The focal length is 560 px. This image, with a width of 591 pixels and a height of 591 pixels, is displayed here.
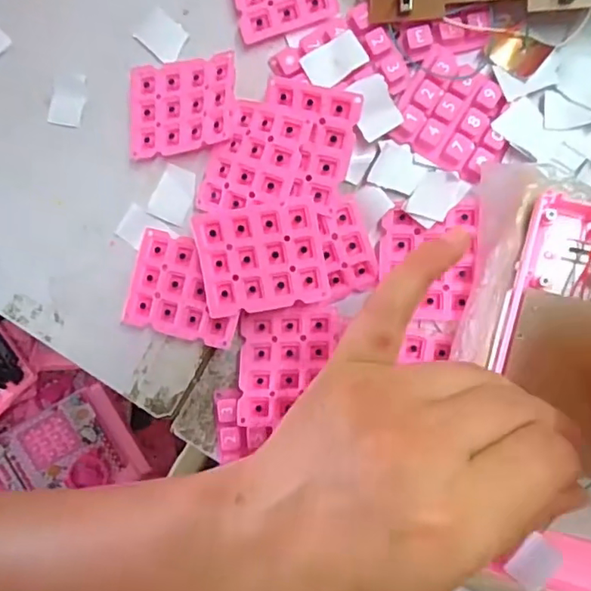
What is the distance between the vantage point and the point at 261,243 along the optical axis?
0.881 feet

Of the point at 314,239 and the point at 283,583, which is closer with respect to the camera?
the point at 283,583

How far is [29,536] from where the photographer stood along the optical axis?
0.224 m

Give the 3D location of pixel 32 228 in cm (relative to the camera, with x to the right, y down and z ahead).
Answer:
(-14.8, -3.8, 31.4)

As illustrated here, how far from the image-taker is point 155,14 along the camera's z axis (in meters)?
0.304

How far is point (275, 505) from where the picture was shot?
0.177m

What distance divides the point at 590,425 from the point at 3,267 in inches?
12.14

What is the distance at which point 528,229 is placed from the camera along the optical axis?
0.794 feet

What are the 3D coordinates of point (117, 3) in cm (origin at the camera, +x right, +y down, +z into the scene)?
(-9.8, -16.1, 30.7)

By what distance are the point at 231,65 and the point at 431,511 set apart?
0.231m

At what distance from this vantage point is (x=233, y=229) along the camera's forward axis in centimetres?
26.9

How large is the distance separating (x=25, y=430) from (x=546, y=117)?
0.651 meters

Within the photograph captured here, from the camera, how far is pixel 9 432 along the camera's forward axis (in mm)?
693

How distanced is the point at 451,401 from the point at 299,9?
0.703 ft

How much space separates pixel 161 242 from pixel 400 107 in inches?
5.49

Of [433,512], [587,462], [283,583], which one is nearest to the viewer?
[433,512]

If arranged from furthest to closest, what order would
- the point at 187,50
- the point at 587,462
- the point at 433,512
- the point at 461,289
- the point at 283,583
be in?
1. the point at 187,50
2. the point at 461,289
3. the point at 587,462
4. the point at 283,583
5. the point at 433,512

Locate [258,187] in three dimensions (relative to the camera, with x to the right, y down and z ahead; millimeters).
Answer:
(-18, -53, 272)

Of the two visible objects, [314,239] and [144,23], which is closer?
[314,239]

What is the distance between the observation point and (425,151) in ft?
0.930

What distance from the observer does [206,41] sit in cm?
30.0

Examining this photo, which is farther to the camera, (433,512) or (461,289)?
(461,289)

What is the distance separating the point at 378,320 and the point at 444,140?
135 millimetres
